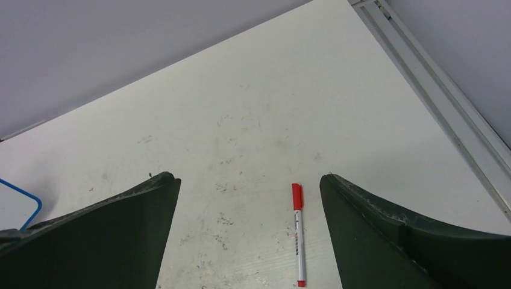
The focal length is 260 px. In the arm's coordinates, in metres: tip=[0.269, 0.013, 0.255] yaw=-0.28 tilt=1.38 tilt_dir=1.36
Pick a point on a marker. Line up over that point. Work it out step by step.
Marker: at (298, 232)
Where the gripper would land: (314, 240)
Offset right in the picture ≈ -0.020 m
Offset up in the picture ≈ 0.011 m
Picture right, in the arm's axes = (cos(yaw), sin(yaw)) = (cos(-0.28), sin(-0.28)) = (0.961, -0.276)
Picture up, in the arm's axes = (-sin(yaw), cos(yaw)) = (0.276, 0.961)
Move = offset right * picture right + offset up * picture up = -0.020 * (0.961, -0.276) + 0.011 * (0.276, 0.961) = (-0.016, 0.016) m
New position = tip + move = (0.269, 0.013) + (-0.016, 0.016) = (0.253, 0.029) m
Distance to move = sqrt((-0.016)^2 + 0.016^2) = 0.023 m
Lined up already (within 0.02 m)? 0.023 >= 0.02, so no
